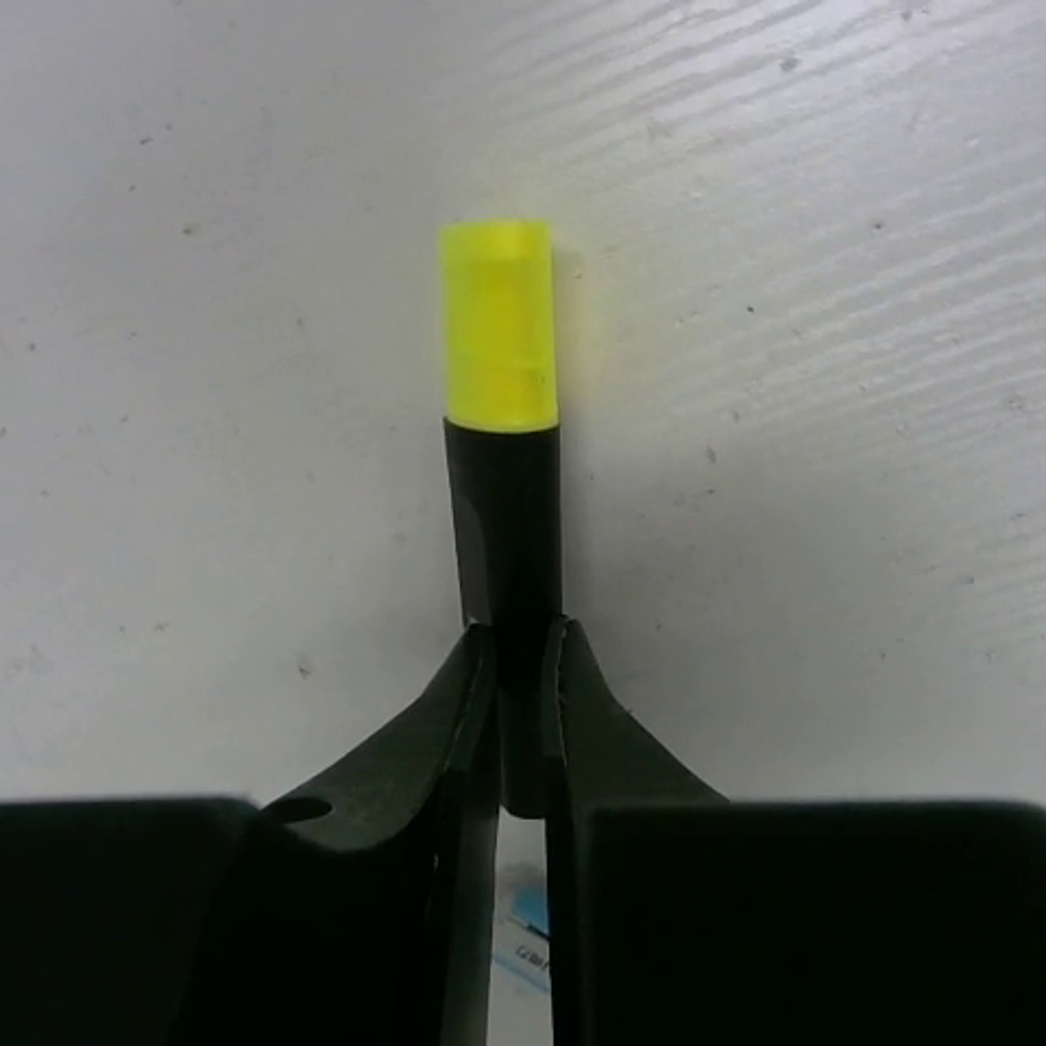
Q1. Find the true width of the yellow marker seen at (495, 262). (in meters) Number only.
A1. 0.018

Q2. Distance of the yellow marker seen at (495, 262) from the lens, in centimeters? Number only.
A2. 13.7

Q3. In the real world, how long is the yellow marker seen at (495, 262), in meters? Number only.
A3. 0.033

